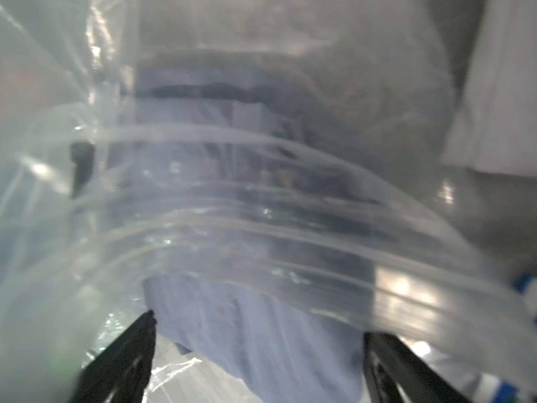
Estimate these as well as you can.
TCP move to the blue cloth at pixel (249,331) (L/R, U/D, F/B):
1 mm right, then 40 mm down, then 25 mm forward
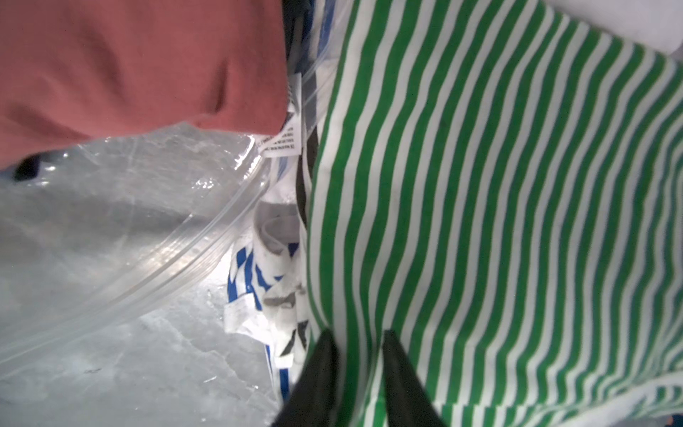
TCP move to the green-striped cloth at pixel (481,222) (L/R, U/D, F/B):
71 mm right, then 24 mm up, then 52 mm forward
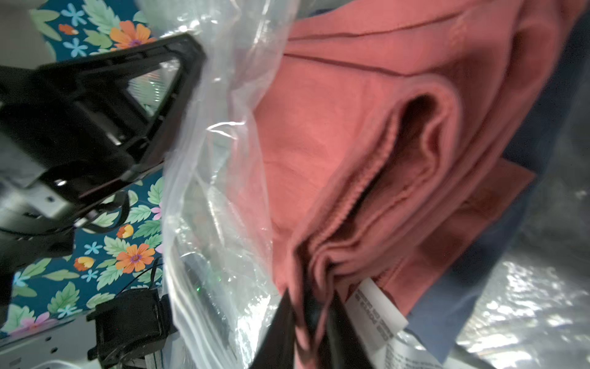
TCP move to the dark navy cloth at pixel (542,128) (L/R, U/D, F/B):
97 mm right, then 68 mm up, then 22 mm forward
